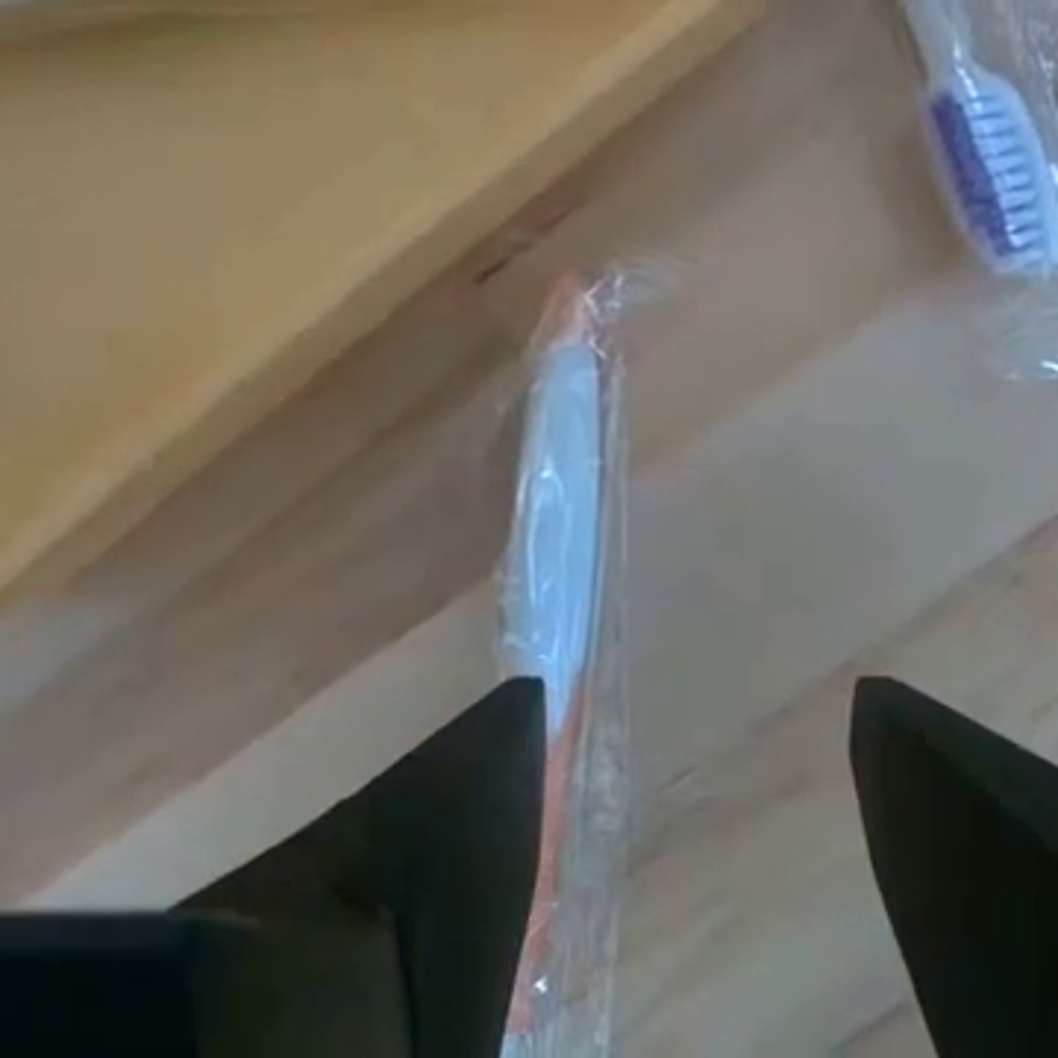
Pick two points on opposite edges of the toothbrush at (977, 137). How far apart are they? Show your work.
Actual size ≈ 1.5 cm
Opposite edges: (931, 153), (1032, 119)
Size in the image = sqrt((1032 - 931)^2 + (153 - 119)^2) = 107 px
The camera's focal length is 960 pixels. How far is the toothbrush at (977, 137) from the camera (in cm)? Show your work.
Distance from the camera = focal length * actual size / size in the image = 960 * 1.5 / 107 = 13.5 cm
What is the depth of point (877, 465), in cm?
15.1
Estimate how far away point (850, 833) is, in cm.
15.5
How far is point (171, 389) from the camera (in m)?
0.146
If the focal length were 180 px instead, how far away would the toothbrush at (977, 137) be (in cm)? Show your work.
Distance from the camera = focal length * actual size / size in the image = 180 * 1.5 / 107 = 2.5 cm
